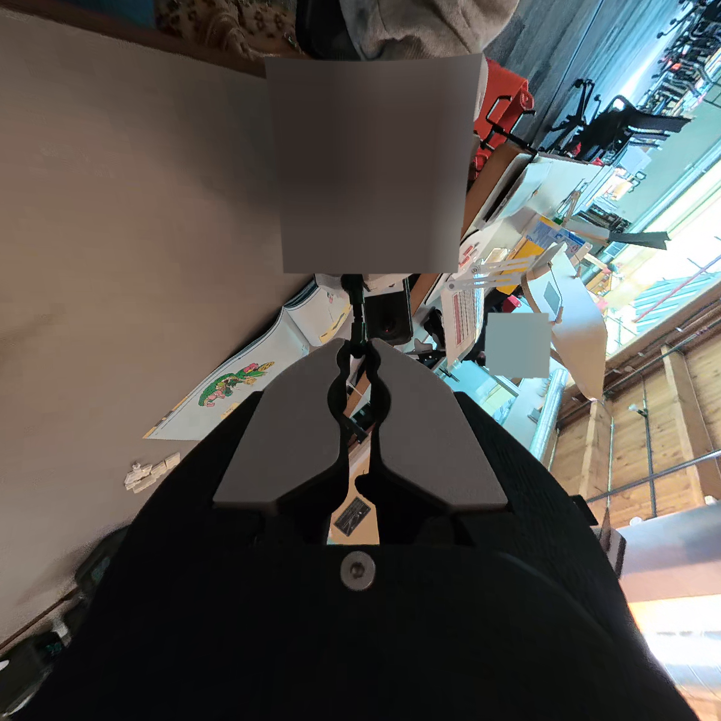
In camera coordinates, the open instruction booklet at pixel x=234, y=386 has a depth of 14.6 inches.
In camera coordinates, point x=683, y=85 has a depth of 156.8 inches.
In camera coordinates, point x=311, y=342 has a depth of 17.3 inches.
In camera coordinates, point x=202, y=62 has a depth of 5.7 inches.
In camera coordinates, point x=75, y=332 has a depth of 7.3 inches.
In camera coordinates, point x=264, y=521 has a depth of 2.4 inches.
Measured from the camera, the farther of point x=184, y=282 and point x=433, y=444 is point x=184, y=282.
